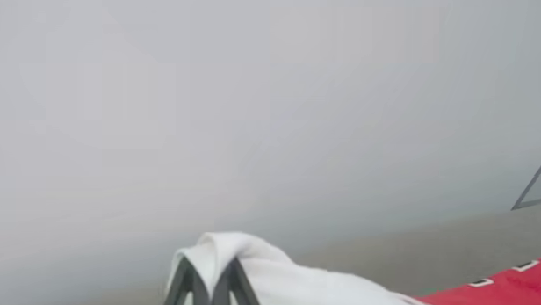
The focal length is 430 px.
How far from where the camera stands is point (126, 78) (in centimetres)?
46.1

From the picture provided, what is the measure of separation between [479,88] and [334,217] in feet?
0.896

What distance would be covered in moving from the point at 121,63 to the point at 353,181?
0.386 metres

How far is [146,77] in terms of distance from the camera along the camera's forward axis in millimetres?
467

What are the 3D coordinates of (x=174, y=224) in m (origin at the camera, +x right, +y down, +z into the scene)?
(-0.142, 0.106, 0.621)

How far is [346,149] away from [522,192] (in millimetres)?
400

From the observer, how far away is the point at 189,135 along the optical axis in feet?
1.751

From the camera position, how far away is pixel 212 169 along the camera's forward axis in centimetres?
57.8

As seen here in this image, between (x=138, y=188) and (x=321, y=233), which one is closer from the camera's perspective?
(x=138, y=188)

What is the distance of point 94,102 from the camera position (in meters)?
0.467

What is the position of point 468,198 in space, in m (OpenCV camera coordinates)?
(0.339, 0.081, 0.791)

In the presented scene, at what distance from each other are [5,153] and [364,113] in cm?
44.7

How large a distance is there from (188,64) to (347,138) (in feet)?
0.823

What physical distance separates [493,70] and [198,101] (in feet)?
1.278

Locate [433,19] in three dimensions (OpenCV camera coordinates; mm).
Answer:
(183, -150, 538)

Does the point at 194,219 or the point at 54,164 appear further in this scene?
the point at 194,219

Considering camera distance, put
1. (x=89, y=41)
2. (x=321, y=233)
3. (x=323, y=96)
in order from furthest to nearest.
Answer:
(x=321, y=233) → (x=323, y=96) → (x=89, y=41)

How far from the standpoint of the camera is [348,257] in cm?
55.2

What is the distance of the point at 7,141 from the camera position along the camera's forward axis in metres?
0.460

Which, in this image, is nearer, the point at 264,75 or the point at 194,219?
the point at 264,75

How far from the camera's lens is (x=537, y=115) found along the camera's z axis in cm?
70.1

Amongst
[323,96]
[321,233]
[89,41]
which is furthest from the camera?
[321,233]

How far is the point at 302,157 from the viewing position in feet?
2.015
